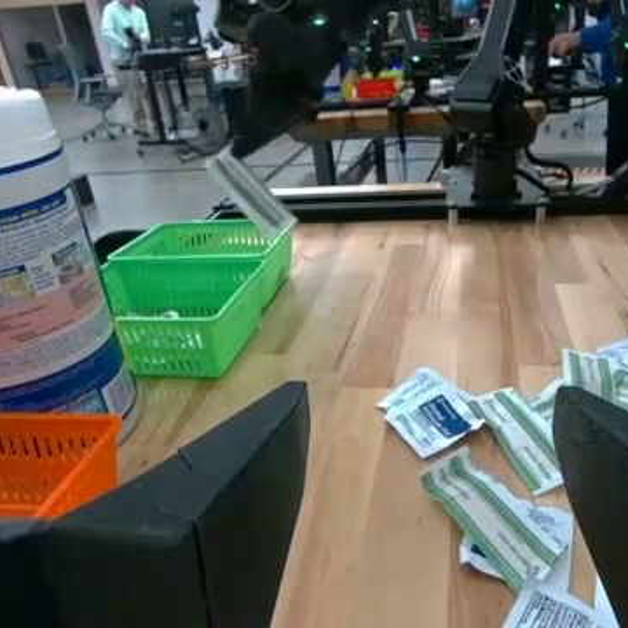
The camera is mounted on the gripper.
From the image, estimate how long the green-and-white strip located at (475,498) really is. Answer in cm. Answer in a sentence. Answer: Tip to tip, the green-and-white strip located at (475,498) measures about 9 centimeters.
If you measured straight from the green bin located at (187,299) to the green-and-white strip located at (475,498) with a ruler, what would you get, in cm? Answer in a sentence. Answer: Taking depth into account, the green bin located at (187,299) and the green-and-white strip located at (475,498) are 34 centimeters apart.
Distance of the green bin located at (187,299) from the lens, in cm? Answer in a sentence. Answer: The estimated depth of the green bin located at (187,299) from the camera is 53 centimeters.
